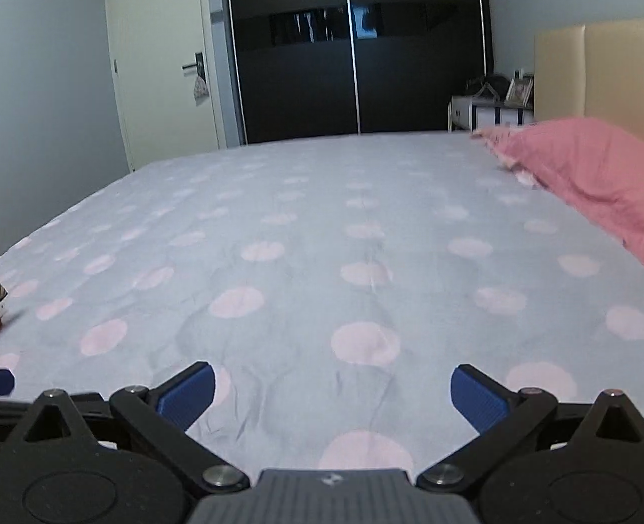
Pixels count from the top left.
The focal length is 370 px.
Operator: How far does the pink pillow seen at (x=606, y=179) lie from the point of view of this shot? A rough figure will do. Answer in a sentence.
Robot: The distance between the camera and the pink pillow seen at (x=606, y=179) comes out to 616 millimeters.
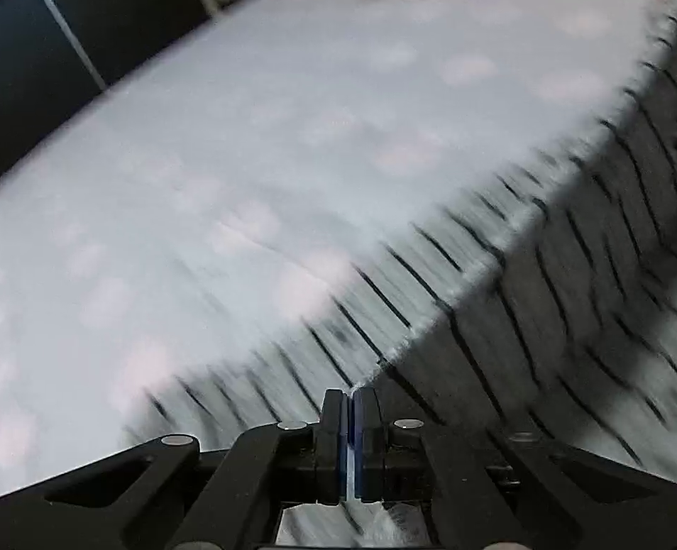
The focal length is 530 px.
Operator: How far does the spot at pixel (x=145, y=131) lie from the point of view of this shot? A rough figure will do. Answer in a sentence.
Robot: The distance between the camera and the spot at pixel (x=145, y=131) comes out to 950 millimeters.
